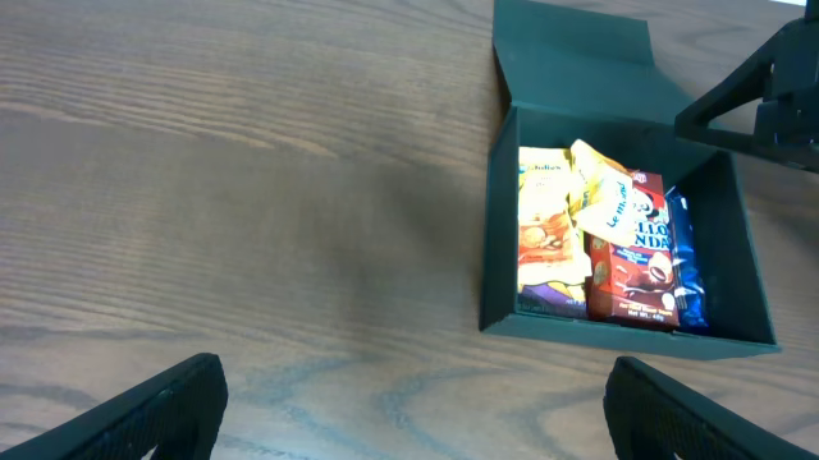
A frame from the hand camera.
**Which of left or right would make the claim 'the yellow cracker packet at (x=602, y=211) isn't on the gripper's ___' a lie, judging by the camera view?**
Right.

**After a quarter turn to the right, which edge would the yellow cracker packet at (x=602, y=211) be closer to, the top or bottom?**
Bottom.

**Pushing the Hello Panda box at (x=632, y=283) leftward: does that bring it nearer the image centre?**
Yes.

